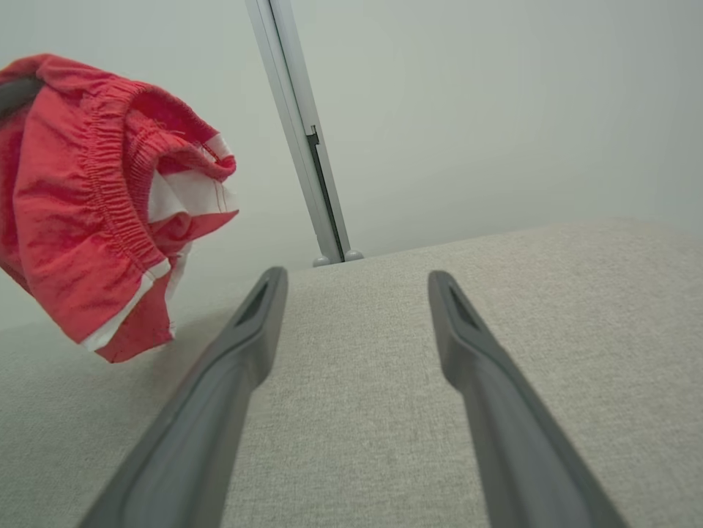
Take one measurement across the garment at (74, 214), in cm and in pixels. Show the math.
Actual size ≈ 13.4 cm
Edge pixels: (30, 293), (148, 84)
Apparent size = √((148 - 30)² + (293 - 84)²) = 240 px
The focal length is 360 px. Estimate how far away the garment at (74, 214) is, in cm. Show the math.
Depth = focal length · actual size / apparent size = 360 · 13.4 / 240 = 20.1 cm
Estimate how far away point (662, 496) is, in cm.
15.9
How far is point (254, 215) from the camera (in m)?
0.710
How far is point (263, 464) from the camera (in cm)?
21.4
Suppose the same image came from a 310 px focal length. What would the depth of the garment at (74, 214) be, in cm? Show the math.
Depth = focal length · actual size / apparent size = 310 · 13.4 / 240 = 17.3 cm
